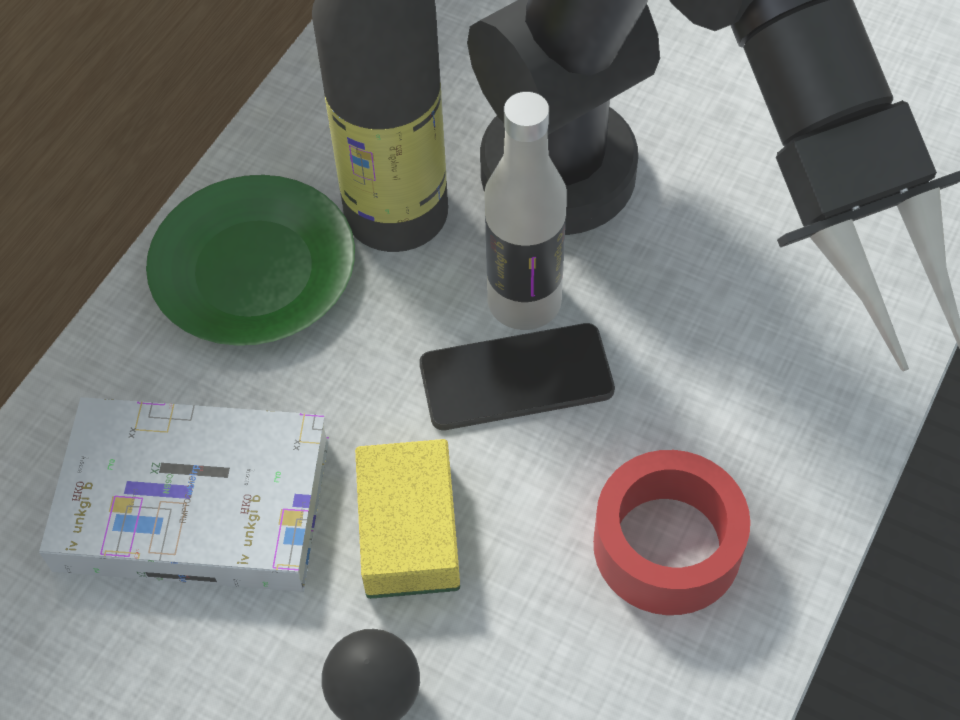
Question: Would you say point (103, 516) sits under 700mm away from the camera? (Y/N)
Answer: N

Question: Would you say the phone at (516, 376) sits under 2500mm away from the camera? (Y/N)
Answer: Y

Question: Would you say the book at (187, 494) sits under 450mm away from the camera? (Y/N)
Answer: N

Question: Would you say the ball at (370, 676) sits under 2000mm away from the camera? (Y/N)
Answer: Y

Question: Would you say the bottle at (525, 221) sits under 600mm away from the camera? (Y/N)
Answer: N

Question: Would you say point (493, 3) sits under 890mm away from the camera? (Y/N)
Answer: N

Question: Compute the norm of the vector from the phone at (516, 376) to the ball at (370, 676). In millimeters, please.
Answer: The distance from the phone at (516, 376) to the ball at (370, 676) is 285mm.

